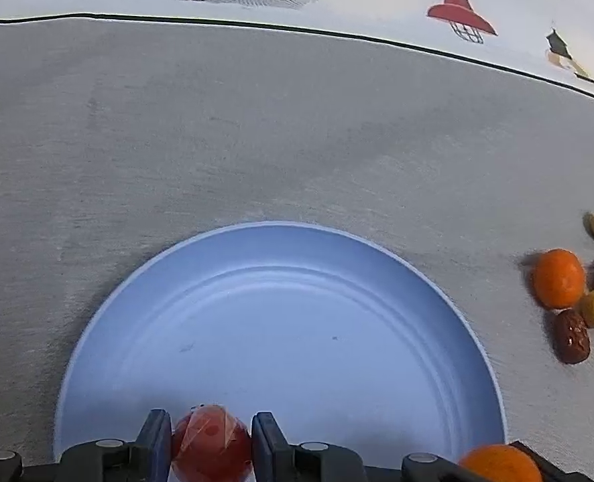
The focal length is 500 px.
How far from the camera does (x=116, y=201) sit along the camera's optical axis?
24.5 centimetres

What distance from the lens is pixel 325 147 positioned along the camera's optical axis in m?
0.30

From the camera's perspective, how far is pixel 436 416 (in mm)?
220

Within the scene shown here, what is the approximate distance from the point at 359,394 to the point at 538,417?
0.372 feet

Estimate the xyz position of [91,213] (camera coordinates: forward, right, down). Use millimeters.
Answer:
(238, -103, -16)

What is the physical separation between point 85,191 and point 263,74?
148mm

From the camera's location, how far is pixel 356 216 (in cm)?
27.8

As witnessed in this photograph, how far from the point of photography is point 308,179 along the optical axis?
28.4 cm

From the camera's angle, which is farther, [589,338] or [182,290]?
[589,338]

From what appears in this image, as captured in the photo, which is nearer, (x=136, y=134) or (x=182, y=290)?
(x=182, y=290)

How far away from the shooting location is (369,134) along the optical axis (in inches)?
12.45

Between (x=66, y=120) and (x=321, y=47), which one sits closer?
(x=66, y=120)

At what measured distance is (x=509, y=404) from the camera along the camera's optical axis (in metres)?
0.24

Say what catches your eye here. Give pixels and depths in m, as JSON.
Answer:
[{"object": "blue plate", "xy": [295, 323], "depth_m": 0.227}, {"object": "small red wrapped fruit", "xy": [210, 446], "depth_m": 0.126}, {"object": "tangerine", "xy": [504, 468], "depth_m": 0.144}]

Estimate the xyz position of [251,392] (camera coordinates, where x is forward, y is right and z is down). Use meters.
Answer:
(0.206, -0.019, 0.065)

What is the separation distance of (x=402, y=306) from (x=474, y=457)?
0.316 feet

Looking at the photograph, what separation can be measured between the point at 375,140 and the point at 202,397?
0.20 metres

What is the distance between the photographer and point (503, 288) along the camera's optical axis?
28.0cm
